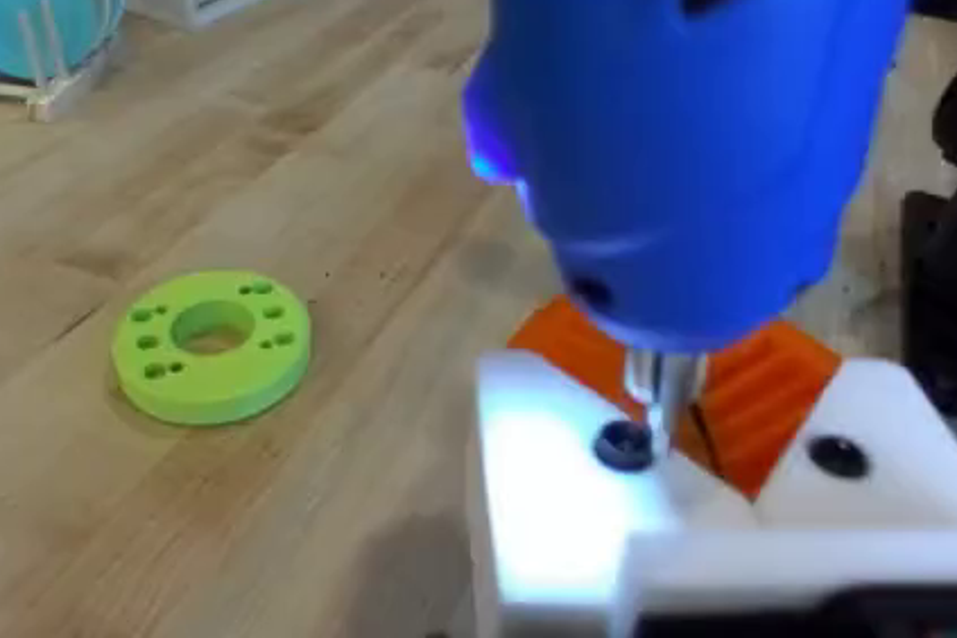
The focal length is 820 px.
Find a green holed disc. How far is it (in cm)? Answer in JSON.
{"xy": [213, 333], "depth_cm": 40.8}
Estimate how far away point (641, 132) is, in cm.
7.8
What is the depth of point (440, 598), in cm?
30.8
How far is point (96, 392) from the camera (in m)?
0.380
